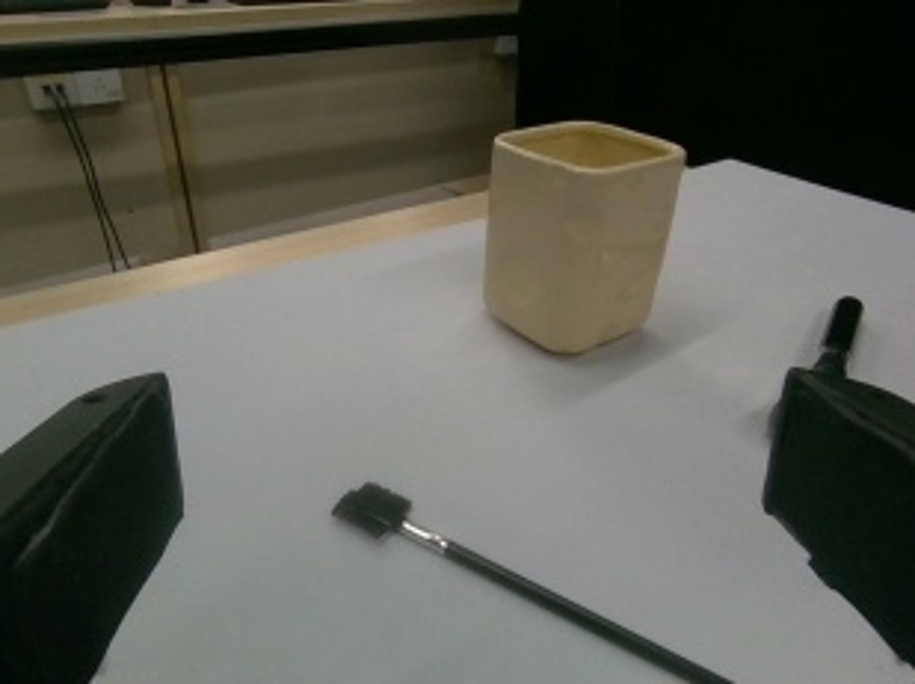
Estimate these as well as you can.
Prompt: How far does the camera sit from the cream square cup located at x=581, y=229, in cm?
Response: 31.2 cm.

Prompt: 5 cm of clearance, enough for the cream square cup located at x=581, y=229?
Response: No.

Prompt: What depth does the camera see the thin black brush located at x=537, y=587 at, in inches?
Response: 9.0 in.

